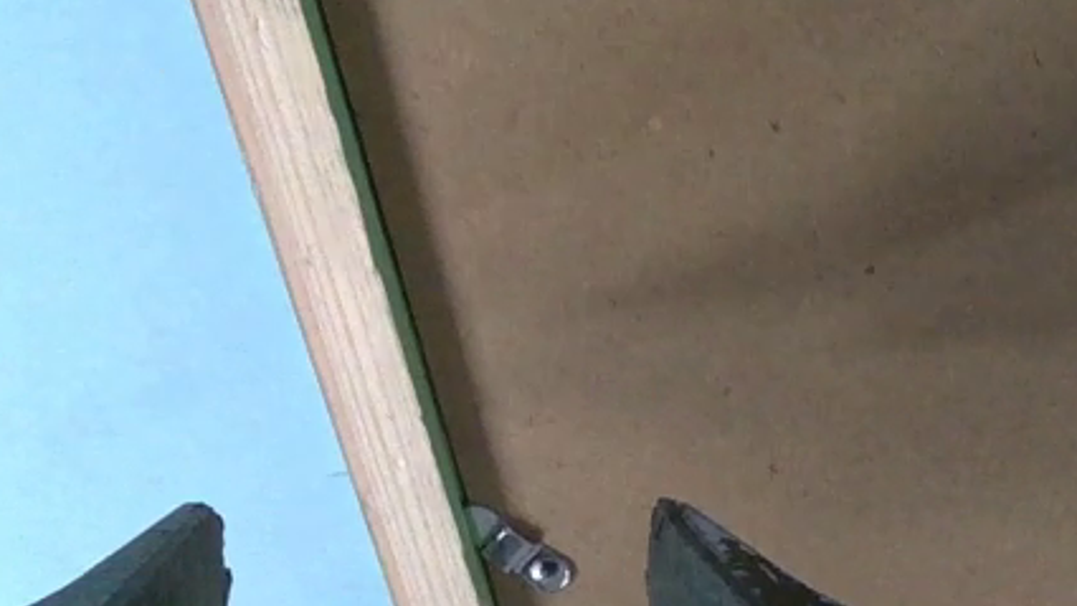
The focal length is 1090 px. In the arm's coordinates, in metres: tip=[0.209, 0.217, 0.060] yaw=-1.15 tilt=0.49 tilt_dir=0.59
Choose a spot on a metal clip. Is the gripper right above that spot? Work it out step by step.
Metal clip: pixel (528, 559)
Going straight down, the gripper lands at: (453, 418)
Gap right in the picture ≈ 0.013 m
Gap up in the picture ≈ -0.028 m
Picture right, in the arm's axes = (cos(yaw), sin(yaw)) = (cos(-1.15), sin(-1.15)) = (0.408, -0.913)
Picture up, in the arm's axes = (-sin(yaw), cos(yaw)) = (0.913, 0.408)
Move = gap right × picture right + gap up × picture up = 0.013 × (0.408, -0.913) + (-0.028) × (0.913, 0.408) = (-0.020, -0.023) m
Target = tip + move = (0.209, 0.217) + (-0.020, -0.023) = (0.189, 0.194) m
Distance to move = √((-0.020)² + (-0.023)²) = 0.030 m
Lined up (within 0.02 m)? 0.030 ≥ 0.02, so no
